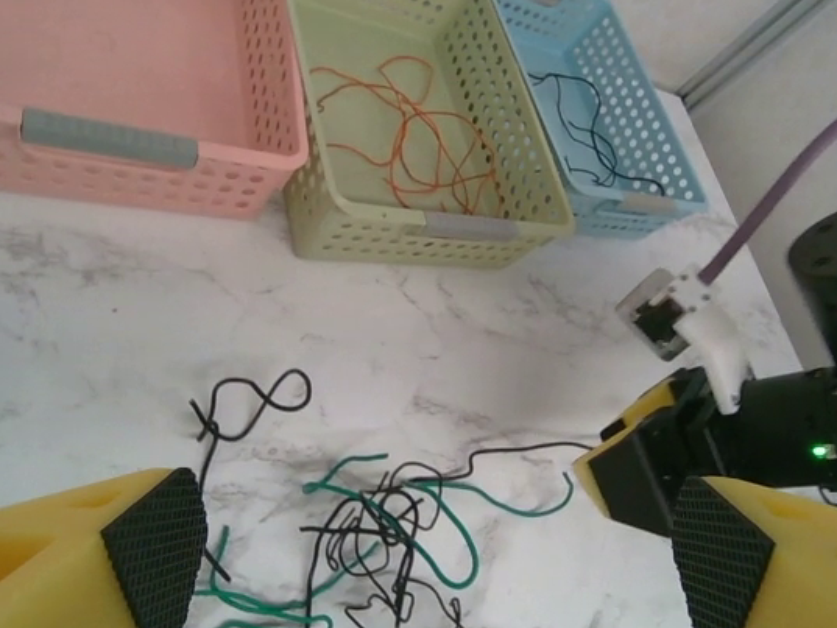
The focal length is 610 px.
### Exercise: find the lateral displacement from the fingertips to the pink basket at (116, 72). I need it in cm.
22.5 to the left

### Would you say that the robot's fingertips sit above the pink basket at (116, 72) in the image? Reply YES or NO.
NO.

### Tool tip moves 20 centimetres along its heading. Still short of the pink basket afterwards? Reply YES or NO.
YES.

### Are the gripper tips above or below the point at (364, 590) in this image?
Above.

